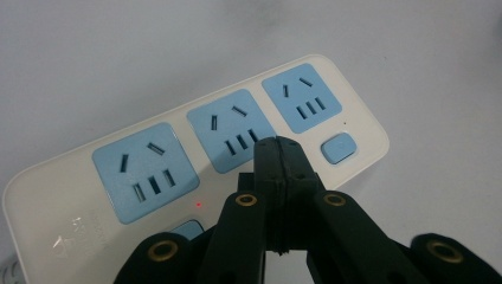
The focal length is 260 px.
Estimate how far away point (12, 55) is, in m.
0.15
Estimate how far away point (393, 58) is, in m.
0.20
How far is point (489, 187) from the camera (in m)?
0.17
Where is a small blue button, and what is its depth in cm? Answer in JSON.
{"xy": [339, 147], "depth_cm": 12.8}
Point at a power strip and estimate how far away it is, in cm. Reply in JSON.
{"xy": [145, 180], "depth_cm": 10.5}
